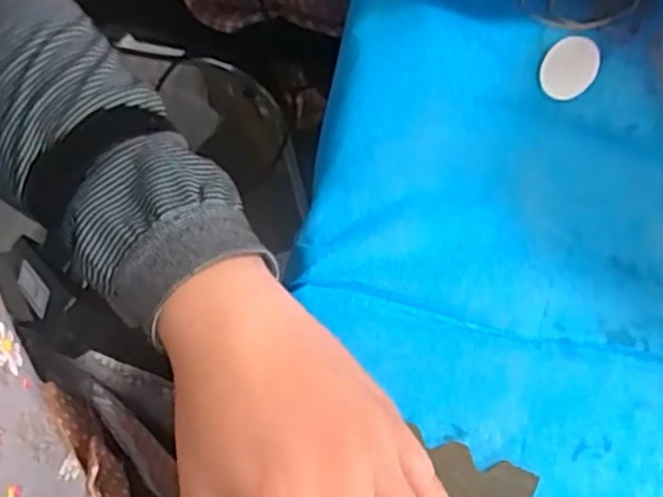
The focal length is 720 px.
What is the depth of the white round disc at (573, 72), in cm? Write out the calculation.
Edges: (569, 35), (569, 102)
Real span ≈ 3.7 cm
Apparent span = 102 - 35 = 67 px
Depth = focal length × real span / apparent span = 720 × 3.7 / 67 = 39.8 cm
